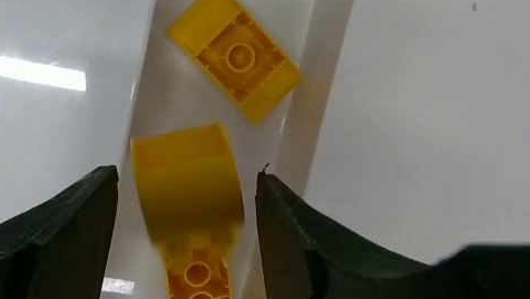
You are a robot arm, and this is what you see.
> Tell me whether the jaws would still fall short of the lego seen at (x=217, y=31) once pushed 5 centimetres along their axis. Reply YES or NO.
YES.
> Please say if the lego seen at (x=217, y=31) is on the left or right of the tool.
Right.
